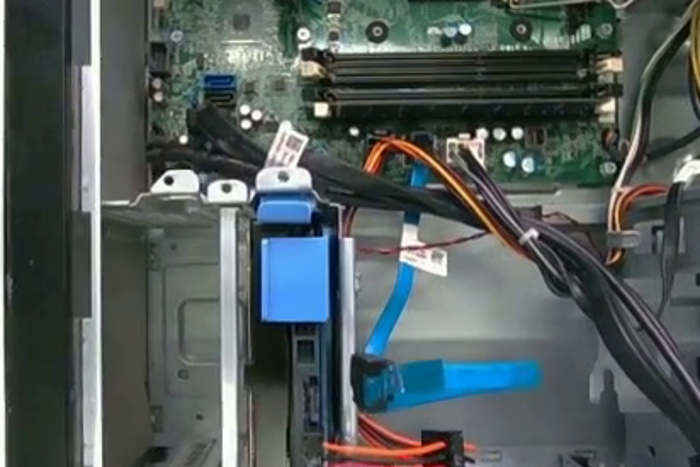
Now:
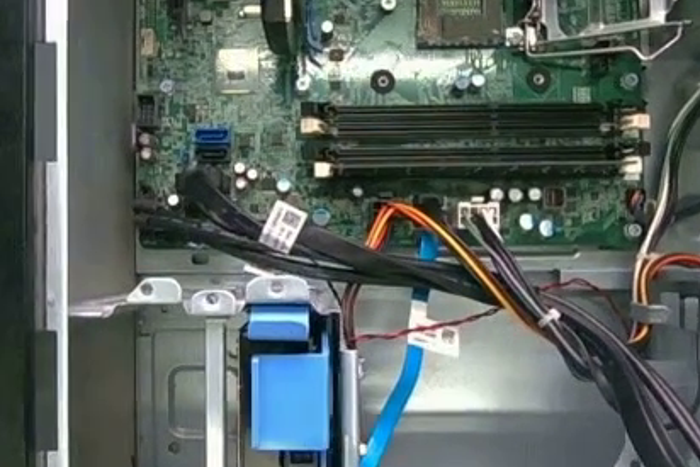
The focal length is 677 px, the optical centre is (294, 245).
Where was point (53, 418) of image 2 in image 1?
[88, 290]
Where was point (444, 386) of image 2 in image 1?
[433, 316]
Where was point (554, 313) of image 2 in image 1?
[533, 232]
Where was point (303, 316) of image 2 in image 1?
[306, 203]
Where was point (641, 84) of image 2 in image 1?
[616, 34]
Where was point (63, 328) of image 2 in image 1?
[96, 211]
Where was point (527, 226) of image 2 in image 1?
[510, 164]
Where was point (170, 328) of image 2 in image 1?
[179, 263]
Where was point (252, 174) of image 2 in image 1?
[256, 115]
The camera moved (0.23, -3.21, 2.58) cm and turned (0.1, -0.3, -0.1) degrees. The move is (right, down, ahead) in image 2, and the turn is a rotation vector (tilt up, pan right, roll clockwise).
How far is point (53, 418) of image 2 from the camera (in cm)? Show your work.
Match in image 1: (88, 290)
Lens distortion: small
Corrected for the turn = (88, 290) rotated by (-0.1, 0.3, 0.1) degrees = (92, 291)
Shift in y = 291 − 418 = -127 px
Pixels from centre = 291 − 245 = 46 px
Depth = (focal length × move down − pixels from centre × move ahead) / shift = (677 × (-3.21) − 46 × 2.58) / (-127) = (-2173.17 − 118.68) / (-127) = -2291.85 / (-127) = 18.0 cm
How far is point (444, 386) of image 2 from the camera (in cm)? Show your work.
Match in image 1: (433, 316)
Lens distortion: small
Corrected for the turn = (433, 316) rotated by (-0.1, 0.3, 0.1) degrees = (437, 318)
Shift in y = 318 − 386 = -68 px
Pixels from centre = 318 − 245 = 73 px
Depth = (focal length × move down − pixels from centre × move ahead) / shift = (677 × (-3.21) − 73 × 2.58) / (-68) = (-2173.17 − 188.34) / (-68) = -2361.51 / (-68) = 34.7 cm
